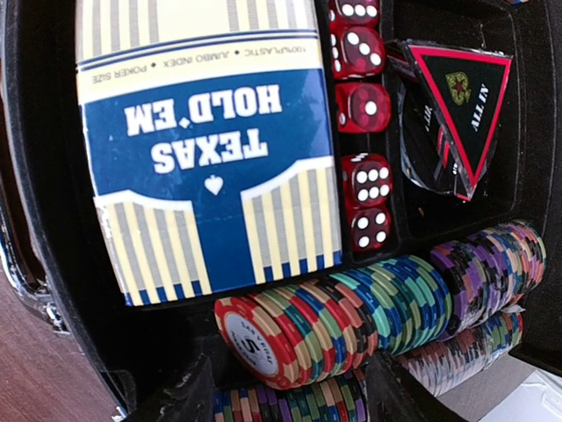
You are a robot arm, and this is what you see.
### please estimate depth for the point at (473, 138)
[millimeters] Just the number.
94

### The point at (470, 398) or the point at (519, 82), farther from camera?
point at (470, 398)

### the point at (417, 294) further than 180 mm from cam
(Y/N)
N

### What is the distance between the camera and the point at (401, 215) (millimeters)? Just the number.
100

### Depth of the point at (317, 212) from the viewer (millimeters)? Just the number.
82

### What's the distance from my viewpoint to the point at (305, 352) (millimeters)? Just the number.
81

